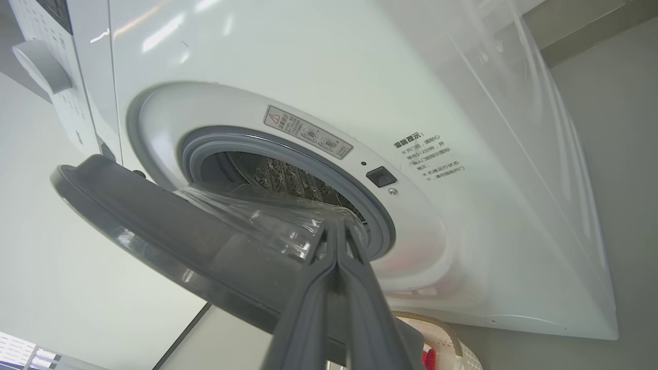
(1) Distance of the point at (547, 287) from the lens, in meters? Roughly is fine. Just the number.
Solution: 0.25
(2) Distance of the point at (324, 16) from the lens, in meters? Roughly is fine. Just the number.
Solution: 0.11
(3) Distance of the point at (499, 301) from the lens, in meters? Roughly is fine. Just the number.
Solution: 0.32
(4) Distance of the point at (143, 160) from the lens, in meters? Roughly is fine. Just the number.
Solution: 0.34
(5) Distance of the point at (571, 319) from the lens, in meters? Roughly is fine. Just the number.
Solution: 0.30
